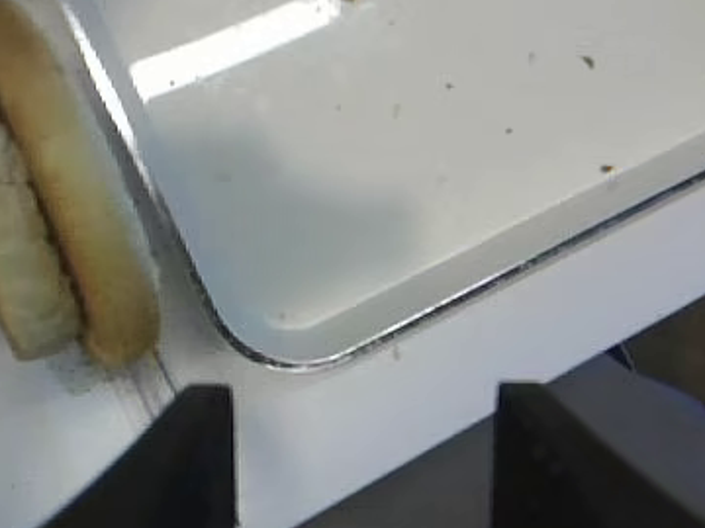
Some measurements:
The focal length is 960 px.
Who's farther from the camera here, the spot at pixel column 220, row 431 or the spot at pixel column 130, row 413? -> The spot at pixel column 130, row 413.
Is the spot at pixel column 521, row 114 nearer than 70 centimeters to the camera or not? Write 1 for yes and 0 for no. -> 1
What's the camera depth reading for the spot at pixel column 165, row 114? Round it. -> ~28 centimeters.
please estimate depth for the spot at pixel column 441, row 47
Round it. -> ~30 centimeters.
